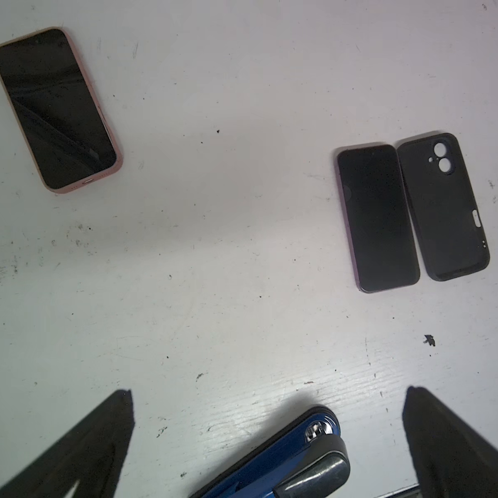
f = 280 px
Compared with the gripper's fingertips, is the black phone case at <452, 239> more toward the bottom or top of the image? The black phone case at <452, 239> is nearer the top of the image than the gripper's fingertips.
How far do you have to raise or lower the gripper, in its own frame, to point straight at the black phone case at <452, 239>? The gripper should go 4.7 centimetres down.
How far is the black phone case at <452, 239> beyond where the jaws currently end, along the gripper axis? Around 21.9 centimetres forward.
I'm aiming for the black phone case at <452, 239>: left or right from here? I'm going with right.
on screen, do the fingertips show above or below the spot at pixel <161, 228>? The fingertips appear below the spot at pixel <161, 228> in the photo.
